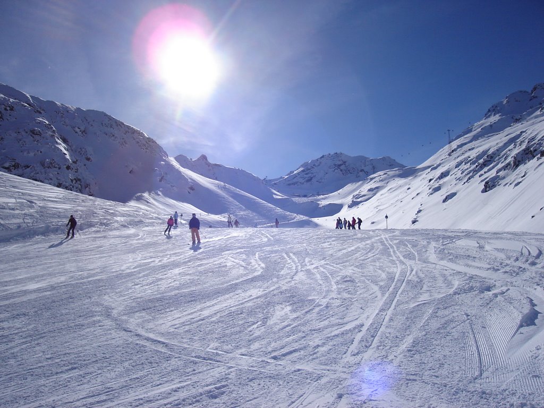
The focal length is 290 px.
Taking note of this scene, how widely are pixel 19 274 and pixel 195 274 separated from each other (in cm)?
518

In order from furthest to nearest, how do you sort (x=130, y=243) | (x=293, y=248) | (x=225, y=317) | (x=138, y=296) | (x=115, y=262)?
(x=130, y=243) > (x=293, y=248) > (x=115, y=262) > (x=138, y=296) > (x=225, y=317)

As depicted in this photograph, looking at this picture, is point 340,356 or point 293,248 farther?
point 293,248

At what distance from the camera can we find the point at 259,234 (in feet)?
70.8

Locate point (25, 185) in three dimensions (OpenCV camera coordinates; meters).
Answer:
(-22.78, -1.69, 26.56)

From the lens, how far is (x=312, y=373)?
3.34 metres

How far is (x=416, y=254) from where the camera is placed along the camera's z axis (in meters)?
10.4

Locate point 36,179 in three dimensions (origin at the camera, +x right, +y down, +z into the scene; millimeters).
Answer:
(-38333, -3933, 46812)

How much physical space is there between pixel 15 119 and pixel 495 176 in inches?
3107

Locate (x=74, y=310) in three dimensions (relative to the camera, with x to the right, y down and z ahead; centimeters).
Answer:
(-380, 205, 554)

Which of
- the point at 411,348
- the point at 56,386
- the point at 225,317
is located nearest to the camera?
the point at 56,386

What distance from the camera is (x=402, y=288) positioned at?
6.38 metres

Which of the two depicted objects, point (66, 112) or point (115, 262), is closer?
point (115, 262)

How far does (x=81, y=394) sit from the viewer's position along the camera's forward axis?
306 centimetres

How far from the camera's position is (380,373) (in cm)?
328

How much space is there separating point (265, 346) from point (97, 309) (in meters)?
3.63

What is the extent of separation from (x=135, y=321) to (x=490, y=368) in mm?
5107

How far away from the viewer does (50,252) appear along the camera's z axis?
492 inches

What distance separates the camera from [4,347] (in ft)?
13.3

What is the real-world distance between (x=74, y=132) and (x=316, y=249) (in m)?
78.1

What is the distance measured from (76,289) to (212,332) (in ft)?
15.0

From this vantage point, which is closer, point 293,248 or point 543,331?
point 543,331

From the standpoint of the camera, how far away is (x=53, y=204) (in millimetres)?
23938
